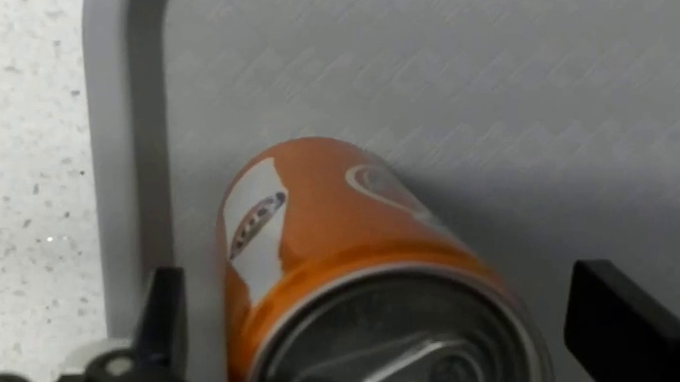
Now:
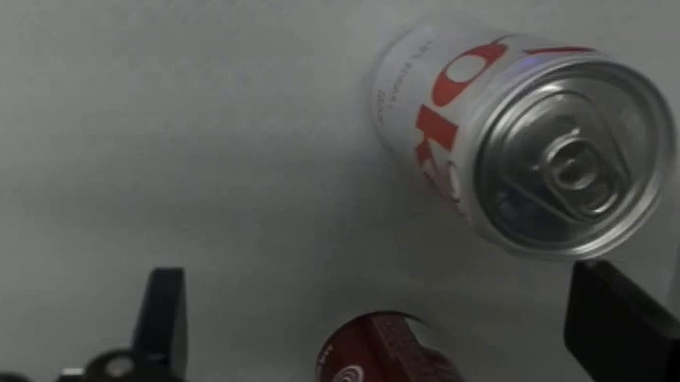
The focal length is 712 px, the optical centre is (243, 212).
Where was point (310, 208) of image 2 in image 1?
out of view
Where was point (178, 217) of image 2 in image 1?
hidden
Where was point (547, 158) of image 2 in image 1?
out of view
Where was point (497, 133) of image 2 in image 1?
out of view
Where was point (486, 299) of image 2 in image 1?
out of view
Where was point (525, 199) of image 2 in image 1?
out of view
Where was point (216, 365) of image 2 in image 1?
out of view
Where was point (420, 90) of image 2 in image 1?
out of view
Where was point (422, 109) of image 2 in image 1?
out of view
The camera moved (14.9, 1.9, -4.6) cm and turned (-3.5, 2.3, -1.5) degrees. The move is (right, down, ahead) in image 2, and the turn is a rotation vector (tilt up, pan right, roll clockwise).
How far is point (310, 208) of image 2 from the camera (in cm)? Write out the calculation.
In image 1: out of view, so can't triangulate
Depth by eye ≈ 29.3 cm
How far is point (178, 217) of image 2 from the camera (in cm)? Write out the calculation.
In image 1: hidden, so can't triangulate
Depth by eye ≈ 28.9 cm
